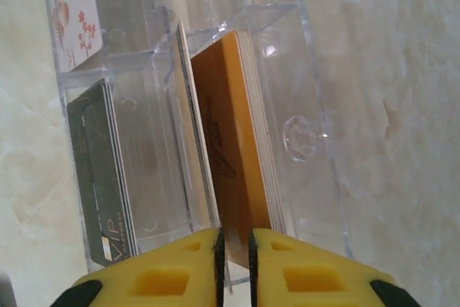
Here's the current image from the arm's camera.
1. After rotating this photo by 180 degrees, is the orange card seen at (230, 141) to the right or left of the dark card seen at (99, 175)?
Left
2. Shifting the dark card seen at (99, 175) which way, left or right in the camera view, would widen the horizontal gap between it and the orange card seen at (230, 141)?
Left
